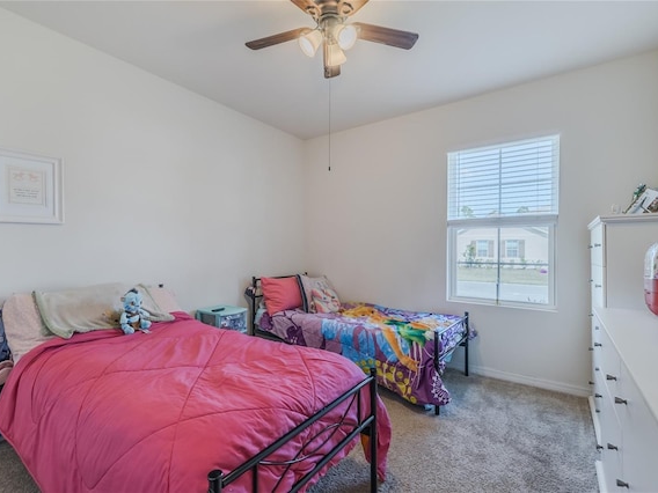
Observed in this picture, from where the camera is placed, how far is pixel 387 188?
12.2 ft

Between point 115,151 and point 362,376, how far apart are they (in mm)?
2477

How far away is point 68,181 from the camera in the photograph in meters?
2.27

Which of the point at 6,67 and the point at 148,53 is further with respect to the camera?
the point at 148,53

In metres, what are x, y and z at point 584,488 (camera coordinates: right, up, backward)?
(1.31, -1.25, -1.72)

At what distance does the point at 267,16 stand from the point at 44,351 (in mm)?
2355

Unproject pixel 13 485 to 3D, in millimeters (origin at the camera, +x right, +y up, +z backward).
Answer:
(-1632, -1236, -1632)

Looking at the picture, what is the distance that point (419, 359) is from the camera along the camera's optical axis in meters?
2.46

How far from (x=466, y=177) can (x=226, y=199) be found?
2.47 metres

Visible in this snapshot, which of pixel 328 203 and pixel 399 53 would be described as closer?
pixel 399 53

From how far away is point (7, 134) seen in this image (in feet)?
6.57

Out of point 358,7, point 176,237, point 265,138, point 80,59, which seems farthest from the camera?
point 265,138

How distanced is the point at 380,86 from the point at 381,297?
2205 mm

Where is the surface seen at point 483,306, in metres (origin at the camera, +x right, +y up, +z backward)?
(1.47, -0.57, -3.17)

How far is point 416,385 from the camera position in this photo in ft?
8.07

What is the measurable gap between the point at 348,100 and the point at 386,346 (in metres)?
2.34

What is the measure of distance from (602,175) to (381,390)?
2520mm

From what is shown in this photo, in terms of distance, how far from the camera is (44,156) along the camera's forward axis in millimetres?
2148

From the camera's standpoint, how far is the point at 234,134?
137 inches

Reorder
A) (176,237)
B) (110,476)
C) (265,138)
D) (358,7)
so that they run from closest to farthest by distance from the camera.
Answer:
(110,476) < (358,7) < (176,237) < (265,138)

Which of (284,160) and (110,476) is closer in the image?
(110,476)

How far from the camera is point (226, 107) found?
337 centimetres

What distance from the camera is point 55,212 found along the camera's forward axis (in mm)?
2193
